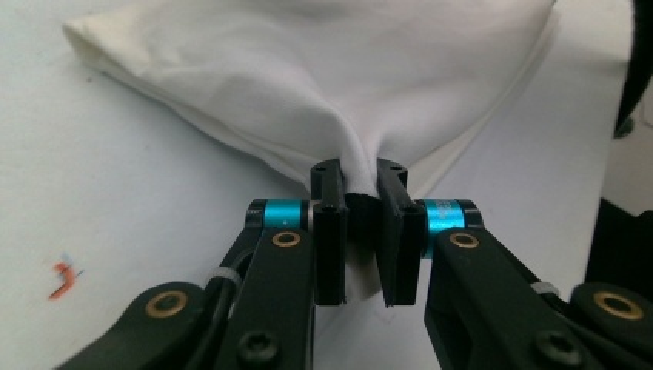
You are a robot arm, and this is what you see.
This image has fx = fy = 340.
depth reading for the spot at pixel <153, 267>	0.109 m.
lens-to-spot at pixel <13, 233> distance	0.106 m.
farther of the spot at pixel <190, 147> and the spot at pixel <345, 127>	The spot at pixel <190, 147>.
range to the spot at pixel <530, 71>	0.242 m.
